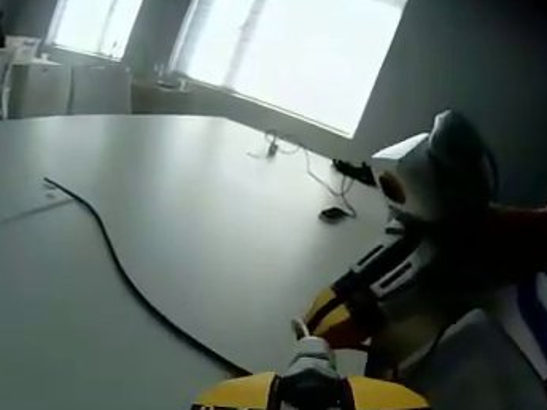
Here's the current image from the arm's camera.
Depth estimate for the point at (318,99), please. 8.0 feet
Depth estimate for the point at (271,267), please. 1.9 feet
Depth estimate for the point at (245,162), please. 4.1 feet
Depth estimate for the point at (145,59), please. 9.6 feet
